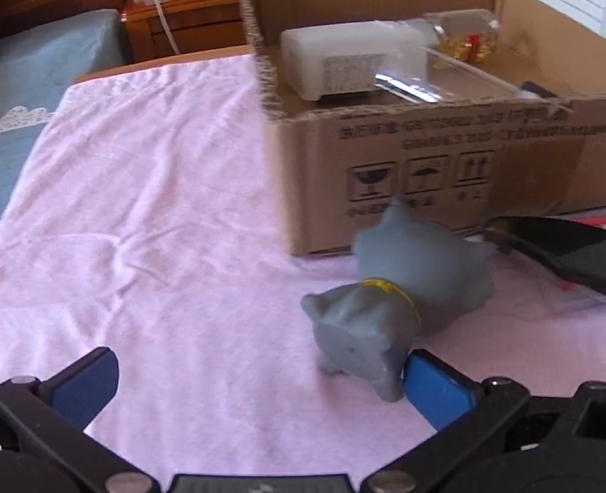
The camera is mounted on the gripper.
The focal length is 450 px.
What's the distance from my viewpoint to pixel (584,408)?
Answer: 78 mm.
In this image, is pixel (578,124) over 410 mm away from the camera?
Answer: Nope.
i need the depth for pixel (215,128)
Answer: 301 mm.
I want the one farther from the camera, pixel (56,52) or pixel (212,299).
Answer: Pixel (56,52).
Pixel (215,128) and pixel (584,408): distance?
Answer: 279 mm.
